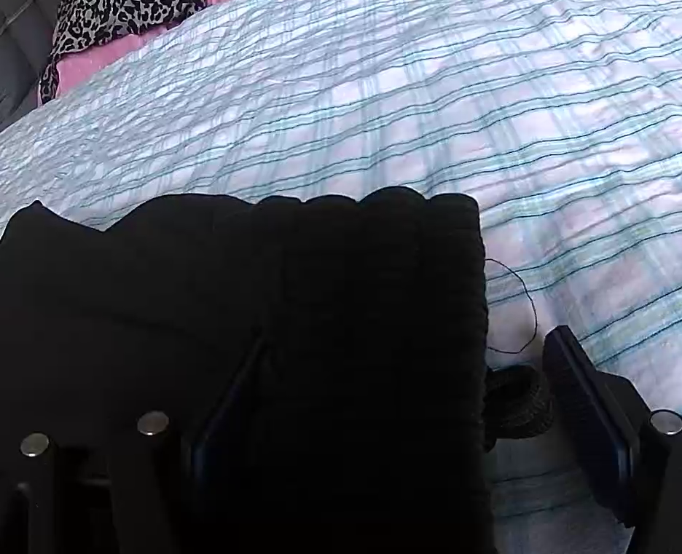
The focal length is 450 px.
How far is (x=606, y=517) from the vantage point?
0.253ft

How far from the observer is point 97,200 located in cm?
35.1

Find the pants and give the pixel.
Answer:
(240, 326)

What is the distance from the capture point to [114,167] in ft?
1.255

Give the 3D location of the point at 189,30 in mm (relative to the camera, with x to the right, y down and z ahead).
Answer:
(-243, -358, 576)

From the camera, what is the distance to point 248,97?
14.01 inches

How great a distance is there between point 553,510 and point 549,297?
0.215ft

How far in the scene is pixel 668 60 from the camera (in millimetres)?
181

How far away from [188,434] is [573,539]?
0.084m

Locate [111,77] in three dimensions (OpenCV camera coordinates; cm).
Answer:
(-39.6, -31.2, 62.5)

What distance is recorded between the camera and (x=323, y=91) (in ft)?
1.009

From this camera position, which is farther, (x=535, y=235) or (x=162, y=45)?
(x=162, y=45)

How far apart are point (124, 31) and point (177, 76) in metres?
0.614

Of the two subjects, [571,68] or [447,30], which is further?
[447,30]

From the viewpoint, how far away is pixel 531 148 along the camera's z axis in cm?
18.2

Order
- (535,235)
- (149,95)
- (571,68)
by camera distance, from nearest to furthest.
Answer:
(535,235) < (571,68) < (149,95)

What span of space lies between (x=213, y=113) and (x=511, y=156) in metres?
0.280

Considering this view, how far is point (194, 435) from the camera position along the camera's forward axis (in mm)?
78
